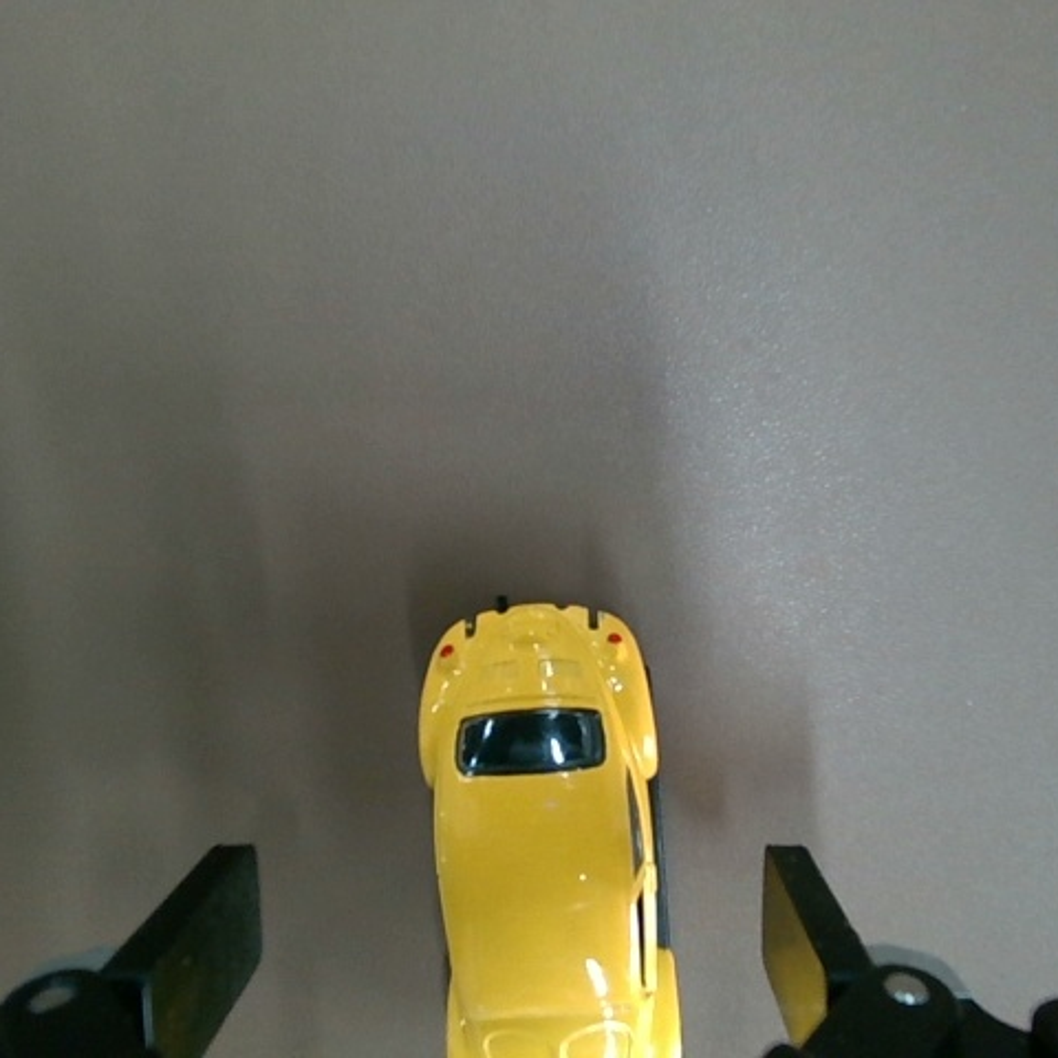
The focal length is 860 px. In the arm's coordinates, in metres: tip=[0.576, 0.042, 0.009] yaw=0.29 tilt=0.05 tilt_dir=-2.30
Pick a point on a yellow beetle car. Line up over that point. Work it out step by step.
Yellow beetle car: pixel (549, 849)
Going straight down, the gripper lands at: (512, 861)
Error right in the picture ≈ 0.008 m
Error up in the picture ≈ 0.008 m
Picture right, in the arm's axes = (cos(yaw), sin(yaw)) = (cos(0.29), sin(0.29)) = (0.958, 0.286)
Picture up, in the arm's axes = (-sin(yaw), cos(yaw)) = (-0.286, 0.958)
Move = error right × picture right + error up × picture up = 0.008 × (0.958, 0.286) + 0.008 × (-0.286, 0.958) = (0.005, 0.010) m
Goal = tip + move = (0.576, 0.042) + (0.005, 0.010) = (0.581, 0.052) m
Length of the move = √(0.005² + 0.010²) = 0.011 m
Lined up before moving (within 0.02 m)? 0.011 < 0.02, so yes
